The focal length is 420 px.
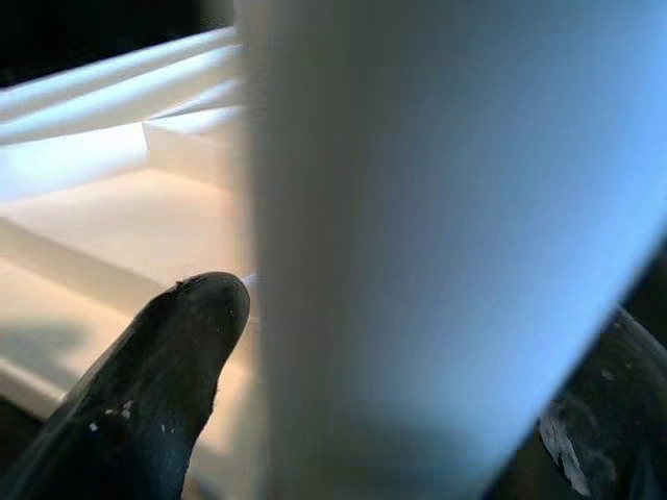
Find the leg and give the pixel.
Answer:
(418,208)

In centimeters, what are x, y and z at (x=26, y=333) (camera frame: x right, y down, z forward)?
(-13.4, 3.9, 18.2)

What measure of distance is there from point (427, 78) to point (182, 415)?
6.9cm

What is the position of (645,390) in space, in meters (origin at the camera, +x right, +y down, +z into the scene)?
(0.044, 0.021, 0.060)

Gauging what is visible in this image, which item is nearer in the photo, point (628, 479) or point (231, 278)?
point (628, 479)

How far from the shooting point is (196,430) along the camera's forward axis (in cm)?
7.9

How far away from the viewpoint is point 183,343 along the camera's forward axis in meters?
0.070

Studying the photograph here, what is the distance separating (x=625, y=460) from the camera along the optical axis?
6.2 centimetres

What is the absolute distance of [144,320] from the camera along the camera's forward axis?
7.5cm

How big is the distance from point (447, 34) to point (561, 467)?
0.076 meters

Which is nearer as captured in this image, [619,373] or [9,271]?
[619,373]

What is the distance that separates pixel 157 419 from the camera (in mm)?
62

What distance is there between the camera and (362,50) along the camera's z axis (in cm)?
6.8

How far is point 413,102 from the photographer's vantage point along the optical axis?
75mm

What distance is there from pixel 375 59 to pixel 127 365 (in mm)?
61

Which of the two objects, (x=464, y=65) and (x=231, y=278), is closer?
(x=464, y=65)

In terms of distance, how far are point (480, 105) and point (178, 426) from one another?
7.4cm

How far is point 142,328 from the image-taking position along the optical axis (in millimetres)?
69
